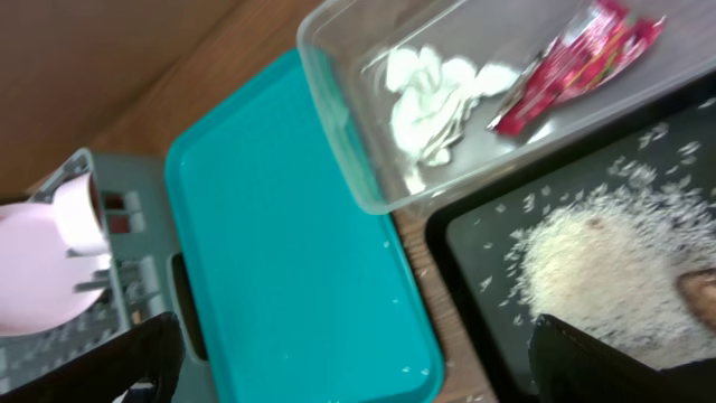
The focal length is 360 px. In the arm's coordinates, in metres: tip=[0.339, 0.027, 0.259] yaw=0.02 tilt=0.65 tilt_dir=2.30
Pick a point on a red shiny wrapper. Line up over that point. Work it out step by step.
Red shiny wrapper: at (608, 37)
Where the gripper would land: (486, 251)
Error right in the image ≈ 0.095 m
Error up in the image ≈ 0.170 m
Image right, in the arm's axes = (cos(yaw), sin(yaw)) = (cos(0.02), sin(0.02)) = (1.000, 0.020)
Image up, in the arm's axes = (-sin(yaw), cos(yaw)) = (-0.020, 1.000)
Move = error right × image right + error up × image up = 0.095 × (1.000, 0.020) + 0.170 × (-0.020, 1.000) = (0.092, 0.172) m
New position = tip + move = (0.339, 0.027) + (0.092, 0.172) = (0.431, 0.199) m
Length of the move = √(0.092² + 0.172²) = 0.195 m
Lined up before moving (within 0.02 m)? 0.195 ≥ 0.02, so no
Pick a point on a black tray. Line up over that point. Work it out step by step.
Black tray: at (571, 169)
Where the gripper would land: (486, 251)
Error right in the image ≈ 0.069 m
Error up in the image ≈ 0.071 m
Image right, in the arm's axes = (cos(yaw), sin(yaw)) = (cos(0.02), sin(0.02)) = (1.000, 0.020)
Image up, in the arm's axes = (-sin(yaw), cos(yaw)) = (-0.020, 1.000)
Move = error right × image right + error up × image up = 0.069 × (1.000, 0.020) + 0.071 × (-0.020, 1.000) = (0.068, 0.072) m
New position = tip + move = (0.339, 0.027) + (0.068, 0.072) = (0.407, 0.099) m
Length of the move = √(0.068² + 0.072²) = 0.099 m
Lined up before moving (within 0.02 m)? 0.099 ≥ 0.02, so no
